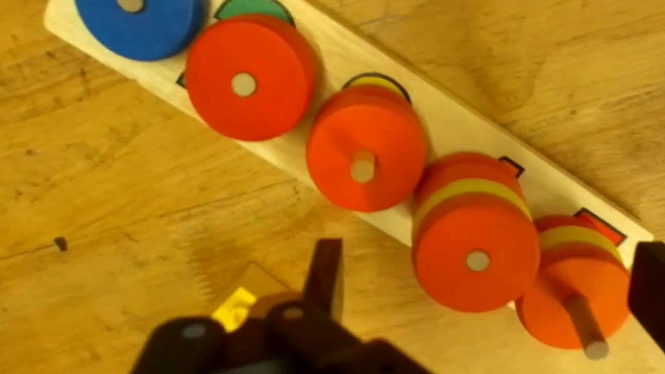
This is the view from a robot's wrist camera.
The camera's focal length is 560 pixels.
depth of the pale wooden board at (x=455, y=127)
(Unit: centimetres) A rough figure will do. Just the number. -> 19
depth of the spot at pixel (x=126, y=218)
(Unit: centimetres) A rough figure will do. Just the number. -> 23
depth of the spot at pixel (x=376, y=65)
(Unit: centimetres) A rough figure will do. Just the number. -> 18
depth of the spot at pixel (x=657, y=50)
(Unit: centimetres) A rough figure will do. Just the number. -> 18
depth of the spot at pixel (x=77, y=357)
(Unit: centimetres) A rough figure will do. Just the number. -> 26
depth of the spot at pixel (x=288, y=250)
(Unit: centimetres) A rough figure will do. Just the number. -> 22
